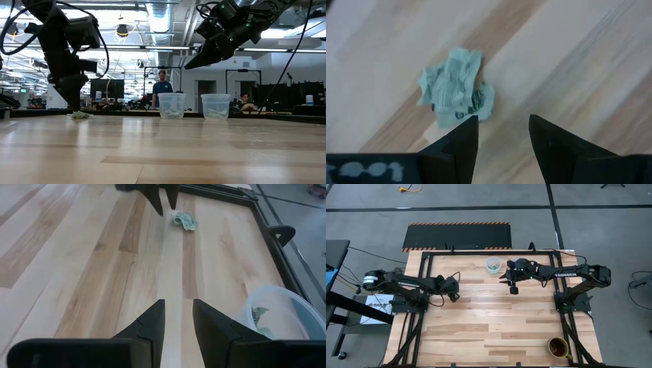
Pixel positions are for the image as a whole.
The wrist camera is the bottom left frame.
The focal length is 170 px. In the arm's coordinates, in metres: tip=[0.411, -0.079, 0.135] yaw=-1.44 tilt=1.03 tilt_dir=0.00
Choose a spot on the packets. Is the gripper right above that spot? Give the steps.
Packets: at (184, 219)
Spot straight below the gripper: (148, 355)
Gap right in the picture ≈ 0.069 m
Gap up in the picture ≈ 0.312 m
Picture right, in the arm's axes = (cos(yaw), sin(yaw)) = (cos(-1.44), sin(-1.44)) = (0.130, -0.991)
Picture up, in the arm's axes = (-sin(yaw), cos(yaw)) = (0.991, 0.130)
Move = gap right × picture right + gap up × picture up = 0.069 × (0.130, -0.991) + 0.312 × (0.991, 0.130) = (0.318, -0.028) m
Target = tip + move = (0.411, -0.079) + (0.318, -0.028) = (0.729, -0.107) m
Length of the move = √(0.318² + (-0.028)²) = 0.319 m
Lined up (within 0.02 m)? 0.319 ≥ 0.02, so no
